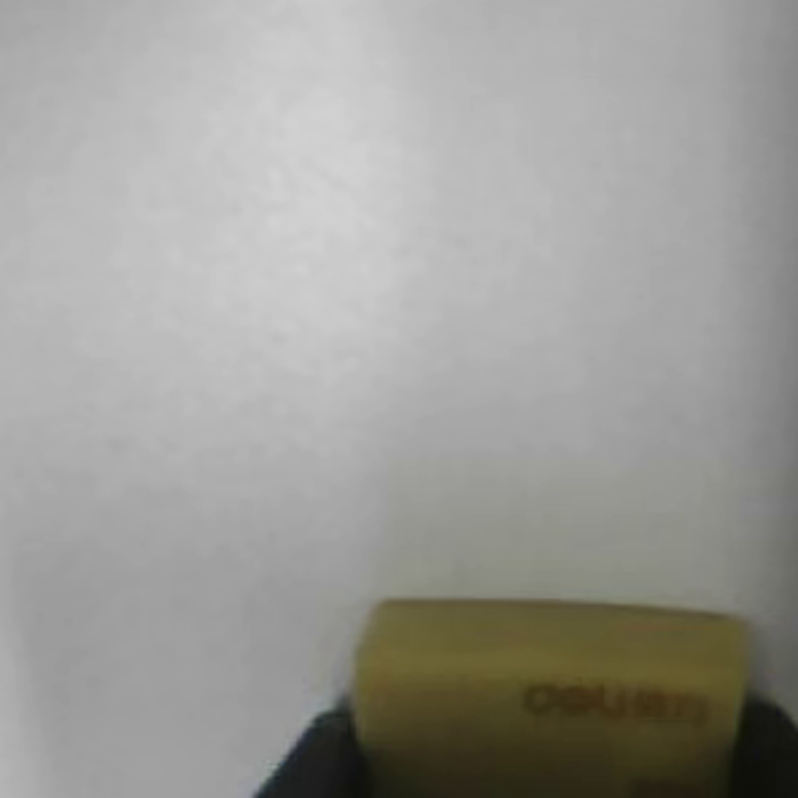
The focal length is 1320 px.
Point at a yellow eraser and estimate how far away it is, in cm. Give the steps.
Location: (548, 683)
Edges: (357, 736), (731, 754)
Size in the image = sqrt((731 - 357)^2 + (754 - 736)^2) = 374 px
Real size ≈ 3.0 cm
Depth = focal length * real size / size in the image = 1320 * 3.0 / 374 = 10.6 cm
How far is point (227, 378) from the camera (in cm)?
10.3
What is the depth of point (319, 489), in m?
0.11
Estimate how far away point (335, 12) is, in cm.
9.2
